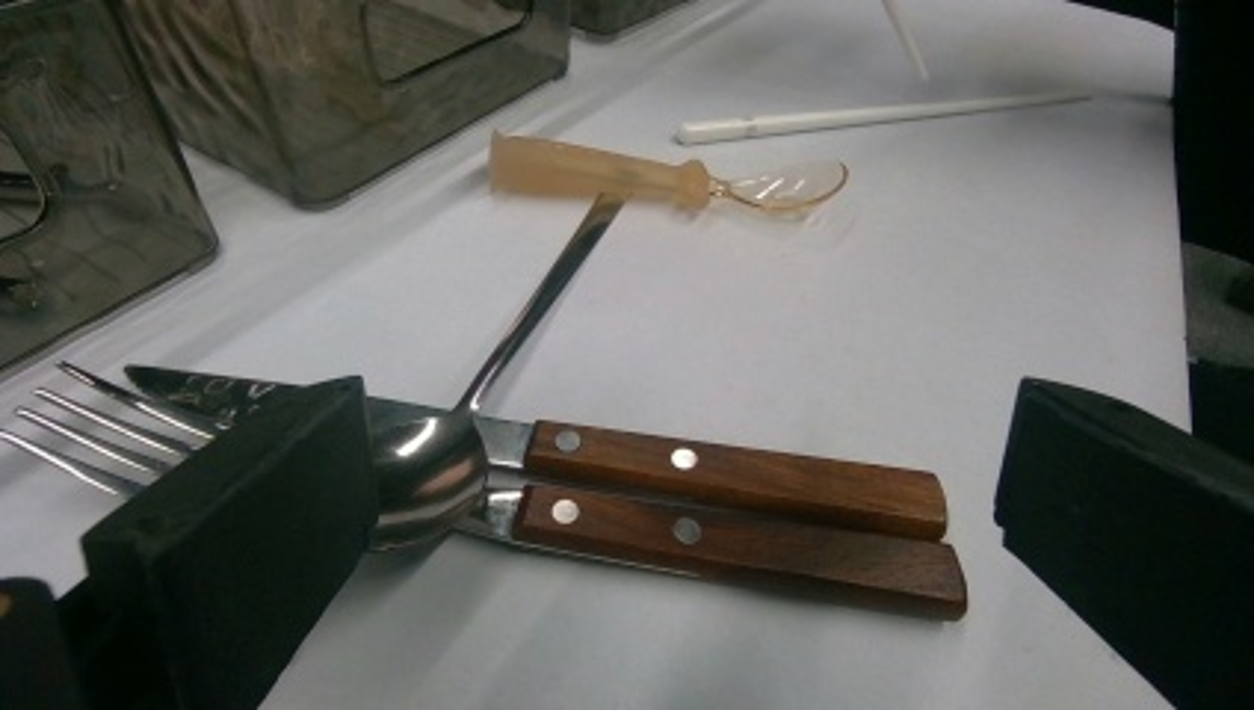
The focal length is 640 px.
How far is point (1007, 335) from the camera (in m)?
0.209
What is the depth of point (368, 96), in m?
0.208
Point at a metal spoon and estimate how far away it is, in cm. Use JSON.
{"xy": [430, 451], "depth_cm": 13.2}
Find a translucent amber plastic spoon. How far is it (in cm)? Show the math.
Position in the image: (536, 167)
Edge pixels: (493, 163), (835, 192)
Apparent span = sqrt((835 - 493)**2 + (192 - 163)**2) = 343 px
Real span ~ 13.4 cm
Distance = focal length * real span / apparent span = 640 * 13.4 / 343 = 25.0 cm
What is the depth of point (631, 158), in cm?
23.6
